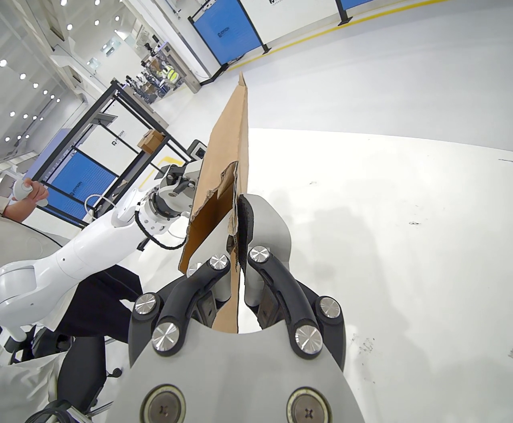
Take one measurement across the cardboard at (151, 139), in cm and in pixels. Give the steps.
True size ≈ 16.2 cm
Edges: (144, 150), (158, 131)
Size in the image = √((158 − 144)² + (150 − 131)²) = 24 px
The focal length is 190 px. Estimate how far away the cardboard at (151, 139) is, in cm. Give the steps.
Depth = focal length × true size / size in the image = 190 × 16.2 / 24 = 128.2 cm
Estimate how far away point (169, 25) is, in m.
3.286
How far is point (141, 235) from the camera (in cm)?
37.7
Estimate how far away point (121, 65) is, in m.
3.963
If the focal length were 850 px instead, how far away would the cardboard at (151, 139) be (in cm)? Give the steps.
Depth = focal length × true size / size in the image = 850 × 16.2 / 24 = 573.8 cm
